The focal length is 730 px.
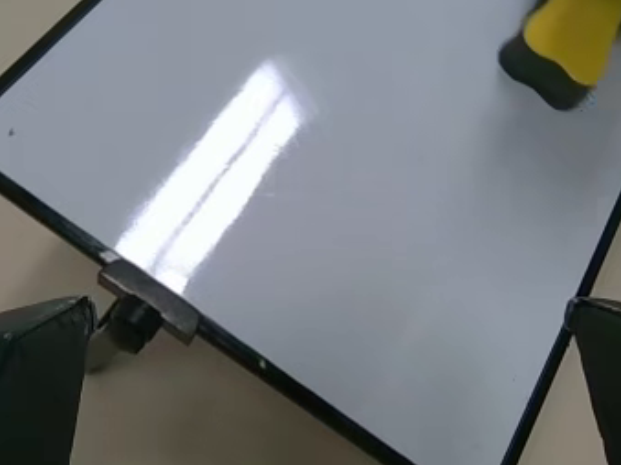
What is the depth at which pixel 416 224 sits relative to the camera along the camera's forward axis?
234 millimetres

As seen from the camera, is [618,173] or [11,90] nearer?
[11,90]

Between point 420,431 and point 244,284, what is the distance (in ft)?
0.219

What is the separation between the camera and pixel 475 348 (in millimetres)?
225

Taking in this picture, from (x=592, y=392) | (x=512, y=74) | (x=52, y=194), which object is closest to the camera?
(x=592, y=392)

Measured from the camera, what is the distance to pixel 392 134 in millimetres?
241

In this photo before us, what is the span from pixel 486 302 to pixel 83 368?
16.1 cm

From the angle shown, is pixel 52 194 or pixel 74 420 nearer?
pixel 74 420

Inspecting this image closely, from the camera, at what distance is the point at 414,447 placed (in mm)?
208

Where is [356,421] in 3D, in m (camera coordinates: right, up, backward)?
(0.013, -0.054, -0.205)

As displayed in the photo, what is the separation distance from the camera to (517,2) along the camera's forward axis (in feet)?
0.909

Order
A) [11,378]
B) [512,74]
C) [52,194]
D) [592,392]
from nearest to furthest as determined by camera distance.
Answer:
[11,378], [592,392], [52,194], [512,74]

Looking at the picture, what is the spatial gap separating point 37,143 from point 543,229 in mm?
164

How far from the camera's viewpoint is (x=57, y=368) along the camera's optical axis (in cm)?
8.5

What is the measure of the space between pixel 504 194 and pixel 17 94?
0.516 feet

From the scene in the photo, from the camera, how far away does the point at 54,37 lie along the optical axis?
7.99 inches

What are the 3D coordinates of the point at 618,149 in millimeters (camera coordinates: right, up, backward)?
(112, 30, -269)

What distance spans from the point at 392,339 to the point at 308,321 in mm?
28

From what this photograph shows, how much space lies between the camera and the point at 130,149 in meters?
0.199

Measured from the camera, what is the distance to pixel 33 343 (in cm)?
7.7

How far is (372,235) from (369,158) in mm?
26

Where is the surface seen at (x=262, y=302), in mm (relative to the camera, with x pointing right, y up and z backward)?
(-14, -20, -203)

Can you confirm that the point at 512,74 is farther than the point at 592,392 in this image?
Yes
